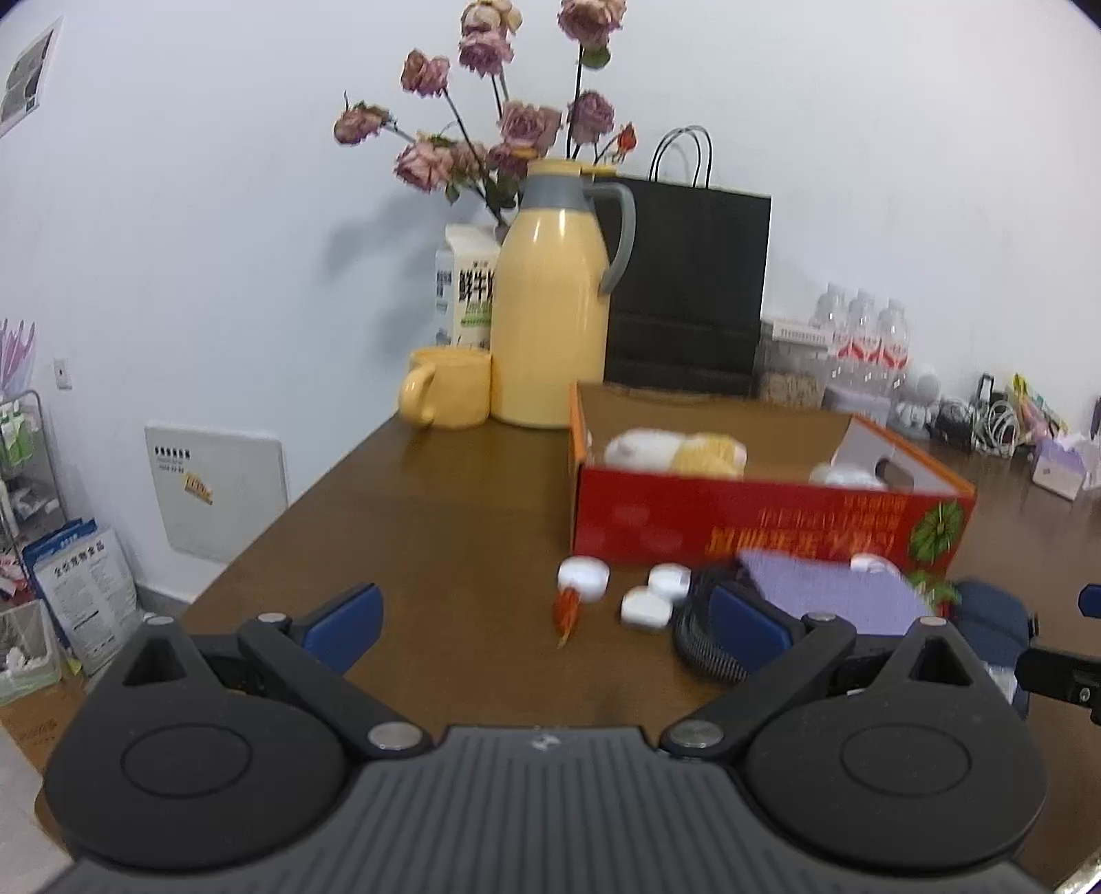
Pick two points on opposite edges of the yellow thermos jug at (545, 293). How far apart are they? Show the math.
Real size ~ 13.3 cm
Edges: (493, 282), (609, 307)
Apparent size = sqrt((609 - 493)**2 + (307 - 282)**2) = 119 px
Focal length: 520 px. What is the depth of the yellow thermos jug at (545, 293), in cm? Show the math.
Depth = focal length * real size / apparent size = 520 * 13.3 / 119 = 58.1 cm
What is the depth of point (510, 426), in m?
0.585
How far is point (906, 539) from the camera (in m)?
0.310
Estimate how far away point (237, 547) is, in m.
1.004
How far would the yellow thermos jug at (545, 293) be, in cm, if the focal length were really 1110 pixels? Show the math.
Depth = focal length * real size / apparent size = 1110 * 13.3 / 119 = 124.1 cm
